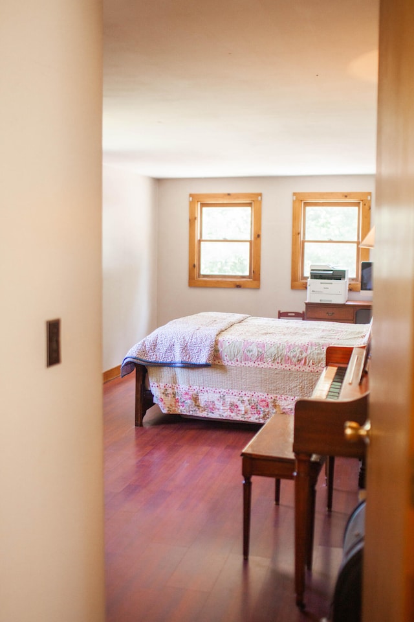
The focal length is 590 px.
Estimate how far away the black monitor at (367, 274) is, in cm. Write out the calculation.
Edge pixels: (366, 261), (366, 291)
True size ≈ 33.7 cm
Apparent size = 291 - 261 = 30 px
Distance from the camera = focal length · true size / apparent size = 590 · 33.7 / 30 = 662.8 cm
